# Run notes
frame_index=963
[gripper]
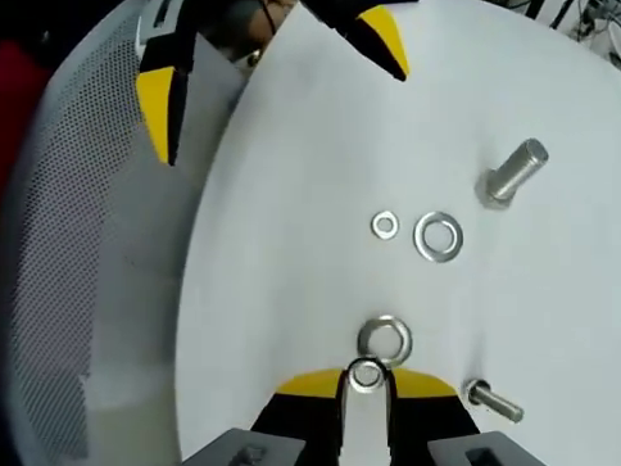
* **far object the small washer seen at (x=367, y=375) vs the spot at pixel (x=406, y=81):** the spot at pixel (x=406, y=81)
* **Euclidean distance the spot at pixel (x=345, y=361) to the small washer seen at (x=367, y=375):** 4.5cm
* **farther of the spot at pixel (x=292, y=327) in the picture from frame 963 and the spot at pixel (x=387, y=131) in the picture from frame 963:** the spot at pixel (x=387, y=131) in the picture from frame 963
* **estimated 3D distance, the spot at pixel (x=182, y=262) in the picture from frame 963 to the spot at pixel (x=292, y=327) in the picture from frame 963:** 11.4cm
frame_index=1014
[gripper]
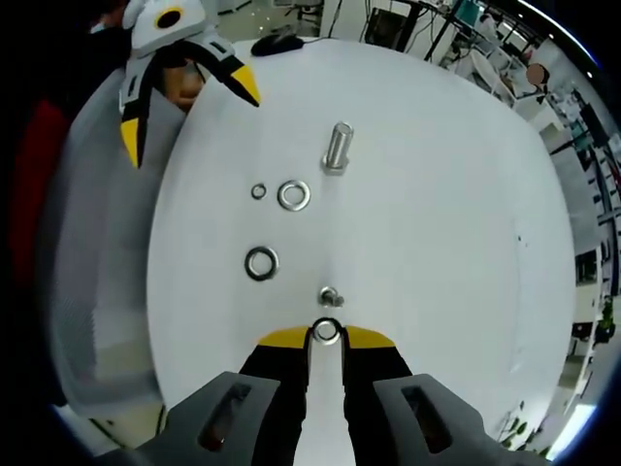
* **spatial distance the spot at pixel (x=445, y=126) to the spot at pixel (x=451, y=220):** 18.7cm
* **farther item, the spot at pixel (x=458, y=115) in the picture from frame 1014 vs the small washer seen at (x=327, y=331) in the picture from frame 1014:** the spot at pixel (x=458, y=115) in the picture from frame 1014
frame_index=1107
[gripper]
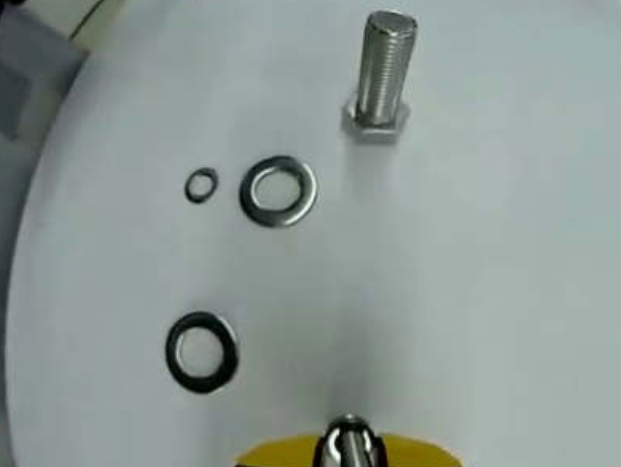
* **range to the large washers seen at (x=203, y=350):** 13.7cm
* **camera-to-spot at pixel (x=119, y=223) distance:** 16.1cm
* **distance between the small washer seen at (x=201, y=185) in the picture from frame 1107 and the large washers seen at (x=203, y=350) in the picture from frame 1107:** 8.0cm
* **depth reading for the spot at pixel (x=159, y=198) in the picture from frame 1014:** 21.3cm
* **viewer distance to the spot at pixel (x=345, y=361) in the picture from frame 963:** 16.2cm
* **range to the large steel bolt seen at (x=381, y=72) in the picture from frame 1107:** 12.4cm
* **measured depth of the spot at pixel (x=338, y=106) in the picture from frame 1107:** 17.3cm
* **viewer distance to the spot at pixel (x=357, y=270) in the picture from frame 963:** 17.7cm
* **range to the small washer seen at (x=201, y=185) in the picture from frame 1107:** 16.3cm
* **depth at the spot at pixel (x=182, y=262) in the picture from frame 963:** 21.7cm
